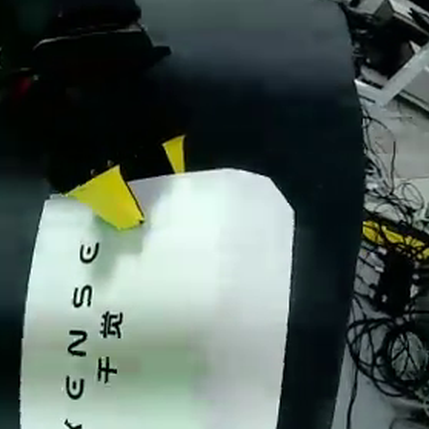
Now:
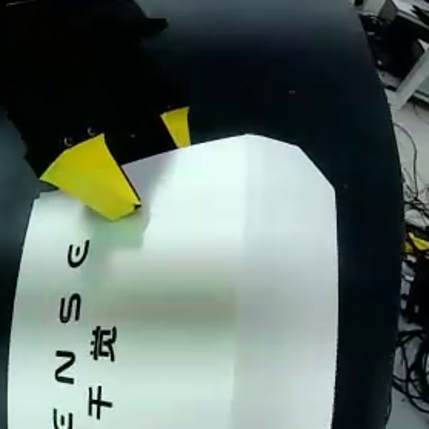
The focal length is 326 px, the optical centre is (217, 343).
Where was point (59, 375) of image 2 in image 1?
[72, 349]
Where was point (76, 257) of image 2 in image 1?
[87, 255]
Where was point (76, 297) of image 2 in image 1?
[87, 288]
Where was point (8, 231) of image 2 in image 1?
[20, 225]
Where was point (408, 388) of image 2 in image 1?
[373, 372]
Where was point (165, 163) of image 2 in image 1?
[164, 185]
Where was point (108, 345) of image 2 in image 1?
[115, 326]
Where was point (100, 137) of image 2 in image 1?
[116, 168]
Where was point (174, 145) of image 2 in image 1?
[172, 170]
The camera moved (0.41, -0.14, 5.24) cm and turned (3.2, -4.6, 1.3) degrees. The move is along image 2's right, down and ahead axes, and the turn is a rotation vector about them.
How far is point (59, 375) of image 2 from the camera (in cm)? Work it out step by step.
In image 1: (72, 349)
Lens distortion: too large to triangulate
Depth by eye ~ 13.7 cm
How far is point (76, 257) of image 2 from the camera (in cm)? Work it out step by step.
In image 1: (87, 255)
Lens distortion: too large to triangulate
Depth by eye ~ 14.7 cm
